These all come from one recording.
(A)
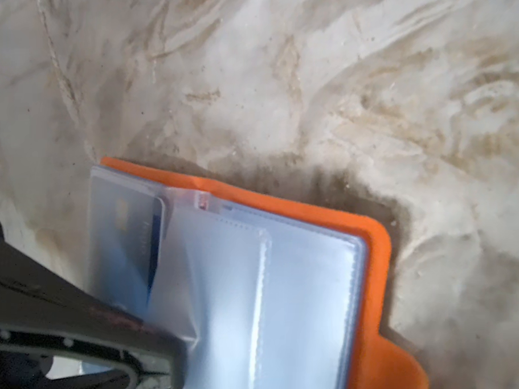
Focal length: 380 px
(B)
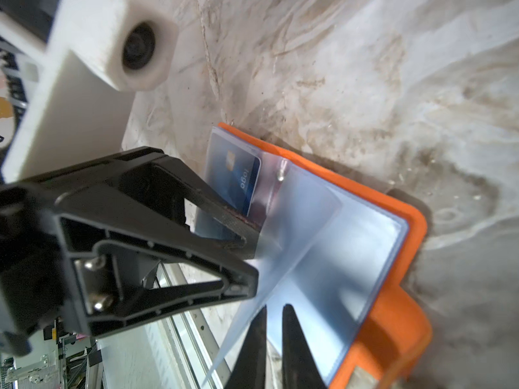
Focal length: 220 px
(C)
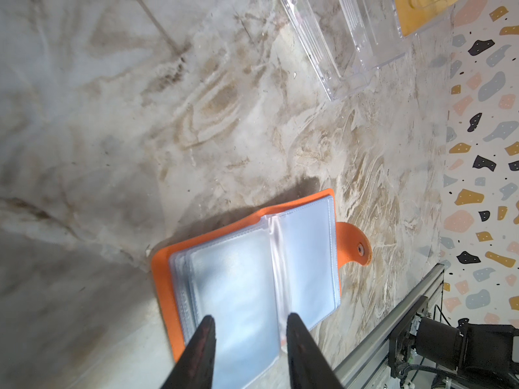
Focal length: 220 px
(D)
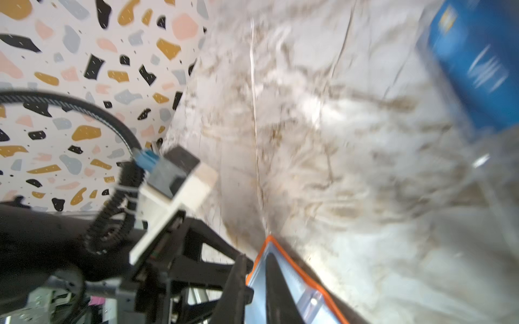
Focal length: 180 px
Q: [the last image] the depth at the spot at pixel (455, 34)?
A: about 11.6 cm
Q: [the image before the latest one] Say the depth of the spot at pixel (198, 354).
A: about 6.9 cm
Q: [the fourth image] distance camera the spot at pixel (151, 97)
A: about 49.9 cm
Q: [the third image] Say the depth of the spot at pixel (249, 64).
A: about 14.4 cm
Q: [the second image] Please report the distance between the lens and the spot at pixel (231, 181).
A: about 14.6 cm
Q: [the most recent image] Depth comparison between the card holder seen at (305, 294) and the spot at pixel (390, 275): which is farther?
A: the card holder seen at (305, 294)
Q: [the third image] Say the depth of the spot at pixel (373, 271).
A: about 29.3 cm
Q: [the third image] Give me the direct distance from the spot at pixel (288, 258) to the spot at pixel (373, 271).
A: about 21.0 cm
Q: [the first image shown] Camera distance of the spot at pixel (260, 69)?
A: about 13.3 cm
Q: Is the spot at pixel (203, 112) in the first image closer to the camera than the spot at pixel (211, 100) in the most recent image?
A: yep
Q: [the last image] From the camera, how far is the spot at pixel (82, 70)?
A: about 40.2 cm
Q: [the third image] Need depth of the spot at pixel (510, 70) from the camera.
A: about 55.1 cm
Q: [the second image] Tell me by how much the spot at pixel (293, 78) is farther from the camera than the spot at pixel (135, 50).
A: about 3.4 cm
